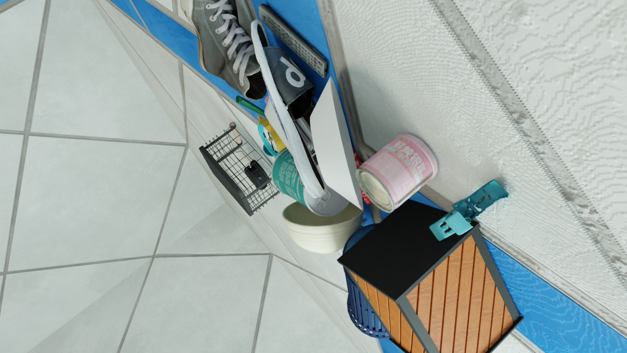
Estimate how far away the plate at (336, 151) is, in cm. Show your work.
Edge pixels: (329, 77), (362, 209)
Real span across the view: about 17.5 cm
Apparent span = sqrt((362 - 329)^2 + (209 - 77)^2) = 136 px
Focal length: about 450 px
Distance from the camera = focal length * real span / apparent span = 450 * 17.5 / 136 = 57.9 cm
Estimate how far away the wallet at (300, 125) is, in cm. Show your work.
Edge pixels: (265, 98), (313, 153)
Real span across the view: about 12.4 cm
Apparent span = sqrt((313 - 265)^2 + (153 - 98)^2) = 73 px
Distance from the camera = focal length * real span / apparent span = 450 * 12.4 / 73 = 76.4 cm
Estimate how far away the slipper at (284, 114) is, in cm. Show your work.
Edge pixels: (258, 20), (314, 198)
Real span across the view: about 26.8 cm
Apparent span = sqrt((314 - 258)^2 + (198 - 20)^2) = 187 px
Distance from the camera = focal length * real span / apparent span = 450 * 26.8 / 187 = 64.5 cm
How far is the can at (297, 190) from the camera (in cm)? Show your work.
Edge pixels: (276, 157), (340, 211)
Real span across the view: about 15.5 cm
Apparent span = sqrt((340 - 276)^2 + (211 - 157)^2) = 84 px
Distance from the camera = focal length * real span / apparent span = 450 * 15.5 / 84 = 83.0 cm
